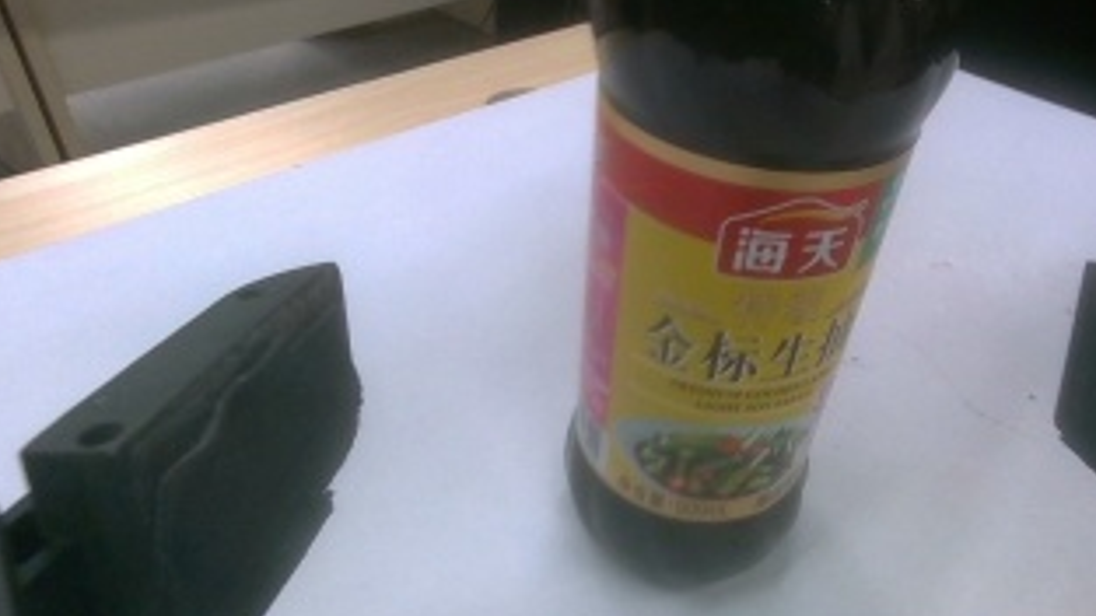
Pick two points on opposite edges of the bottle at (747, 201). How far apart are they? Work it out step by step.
Real size ~ 5.4 cm
Opposite edges: (597, 195), (891, 208)
Size in the image = sqrt((891 - 597)**2 + (208 - 195)**2) = 294 px
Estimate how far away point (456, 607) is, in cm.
19.3
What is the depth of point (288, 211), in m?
0.320
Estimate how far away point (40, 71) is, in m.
1.190
